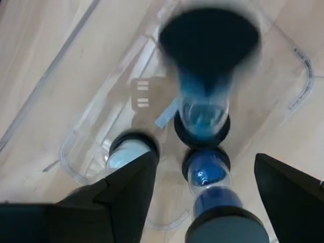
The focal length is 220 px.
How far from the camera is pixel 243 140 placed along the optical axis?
0.200 m

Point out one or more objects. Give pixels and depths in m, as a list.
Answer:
- black cap [124,135]: 0.205 m

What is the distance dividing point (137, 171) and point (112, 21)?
143 millimetres

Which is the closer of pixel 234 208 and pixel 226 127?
pixel 234 208

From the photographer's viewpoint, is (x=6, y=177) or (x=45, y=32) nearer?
(x=45, y=32)

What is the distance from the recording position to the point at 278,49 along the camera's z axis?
6.93 inches

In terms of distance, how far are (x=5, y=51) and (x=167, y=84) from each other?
13.6cm

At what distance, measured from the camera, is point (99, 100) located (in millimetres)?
200

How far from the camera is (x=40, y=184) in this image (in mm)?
228

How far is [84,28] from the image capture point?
184mm

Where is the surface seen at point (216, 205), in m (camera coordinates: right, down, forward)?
(0.030, 0.046, 0.115)

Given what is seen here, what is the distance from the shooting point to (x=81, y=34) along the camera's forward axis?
186mm

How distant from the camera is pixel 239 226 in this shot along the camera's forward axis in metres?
0.104

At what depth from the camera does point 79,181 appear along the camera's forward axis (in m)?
0.224

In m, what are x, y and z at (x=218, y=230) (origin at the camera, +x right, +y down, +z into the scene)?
(0.028, 0.055, 0.105)

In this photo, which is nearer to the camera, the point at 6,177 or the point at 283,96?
the point at 283,96

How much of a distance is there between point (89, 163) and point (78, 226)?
0.592ft

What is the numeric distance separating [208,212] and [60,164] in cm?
16.4
